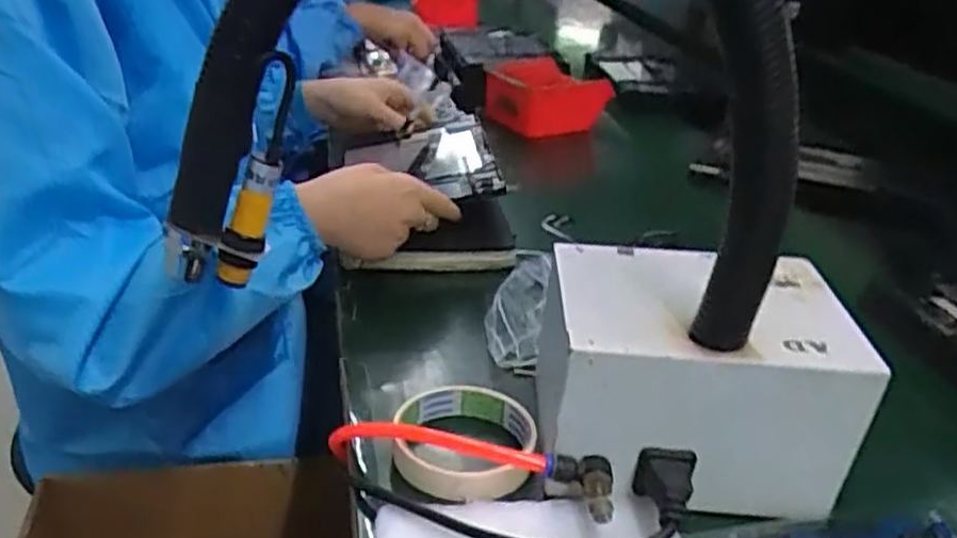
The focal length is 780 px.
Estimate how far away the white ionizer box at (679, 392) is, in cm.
45.0
